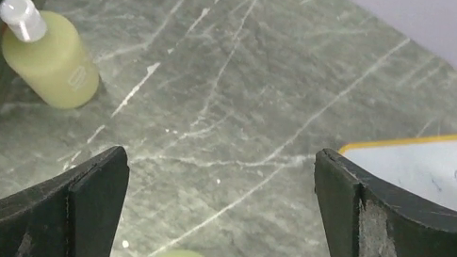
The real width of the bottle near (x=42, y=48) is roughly 7.4 centimetres.
